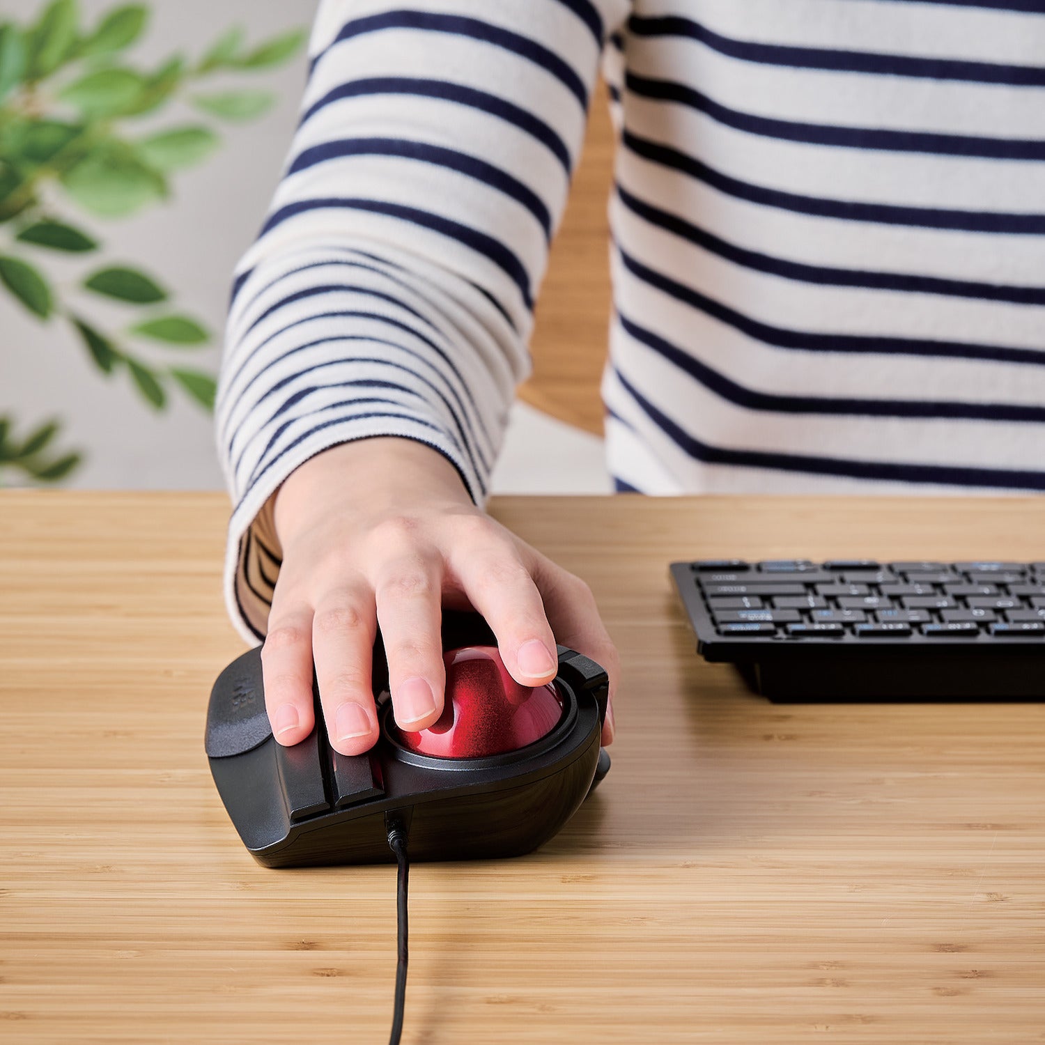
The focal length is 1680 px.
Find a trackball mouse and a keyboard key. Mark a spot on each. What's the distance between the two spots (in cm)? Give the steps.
Trackball mouse: at (419, 773), depth ≈ 41.8 cm
Keyboard key: at (754, 589), depth ≈ 52.8 cm
Gap in the image plane ≈ 10.7 cm
Depth gap = 52.8 - 41.8 = 11.0 cm
Total distance = √(gap in the image plane² + depth gap²) = √(10.7² + 11.0²) = 15.3 cm
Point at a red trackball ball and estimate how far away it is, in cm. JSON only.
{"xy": [486, 708], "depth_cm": 42.5}
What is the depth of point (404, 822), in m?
0.416
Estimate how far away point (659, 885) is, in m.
0.421
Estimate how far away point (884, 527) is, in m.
0.621
